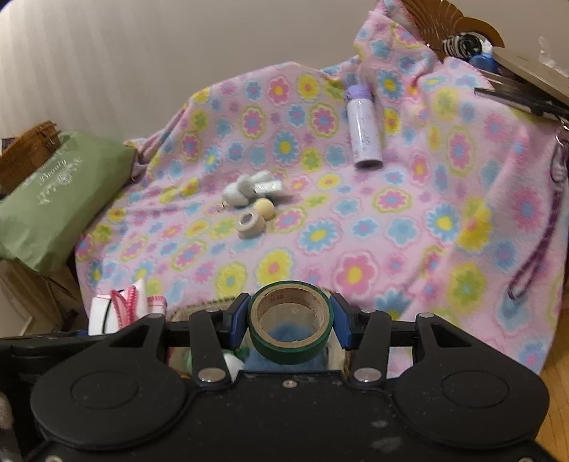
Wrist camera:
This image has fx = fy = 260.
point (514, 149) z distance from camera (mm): 188
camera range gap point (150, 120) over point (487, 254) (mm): 428
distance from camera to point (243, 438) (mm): 38
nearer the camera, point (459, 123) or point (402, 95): point (459, 123)
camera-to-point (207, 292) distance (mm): 368
